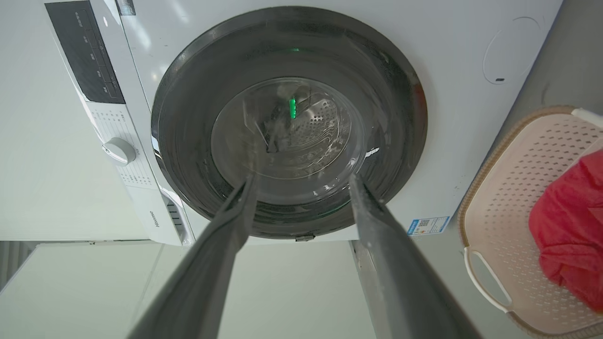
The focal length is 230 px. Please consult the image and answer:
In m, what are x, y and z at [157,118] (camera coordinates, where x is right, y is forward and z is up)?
(-0.224, 0.363, 0.076)

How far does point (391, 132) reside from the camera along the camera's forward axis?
1.384 ft

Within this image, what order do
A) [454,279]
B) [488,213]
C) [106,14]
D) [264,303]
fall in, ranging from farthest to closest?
[264,303]
[454,279]
[488,213]
[106,14]

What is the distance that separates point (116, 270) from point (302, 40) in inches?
61.54

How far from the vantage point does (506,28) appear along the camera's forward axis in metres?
0.383

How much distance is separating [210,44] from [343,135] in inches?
11.51

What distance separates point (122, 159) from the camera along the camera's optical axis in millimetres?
456

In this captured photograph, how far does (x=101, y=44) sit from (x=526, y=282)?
829mm

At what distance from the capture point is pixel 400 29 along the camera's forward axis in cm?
36.4

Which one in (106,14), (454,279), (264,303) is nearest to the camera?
(106,14)

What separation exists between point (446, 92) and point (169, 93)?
18.99 inches

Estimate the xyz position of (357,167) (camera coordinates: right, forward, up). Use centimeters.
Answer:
(12.4, 49.2, -0.1)

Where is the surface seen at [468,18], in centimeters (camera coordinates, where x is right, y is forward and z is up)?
(28.2, 36.9, 24.7)

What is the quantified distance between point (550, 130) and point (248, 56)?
44.8 cm

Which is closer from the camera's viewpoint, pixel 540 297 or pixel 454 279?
pixel 540 297

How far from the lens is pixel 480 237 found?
452mm

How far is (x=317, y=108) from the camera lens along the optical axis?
455mm

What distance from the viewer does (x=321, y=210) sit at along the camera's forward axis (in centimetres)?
55.4

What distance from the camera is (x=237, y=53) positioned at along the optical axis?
0.315m

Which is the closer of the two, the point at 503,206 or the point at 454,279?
the point at 503,206

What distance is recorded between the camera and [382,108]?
1.290 ft

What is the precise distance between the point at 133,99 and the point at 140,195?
22.7 centimetres
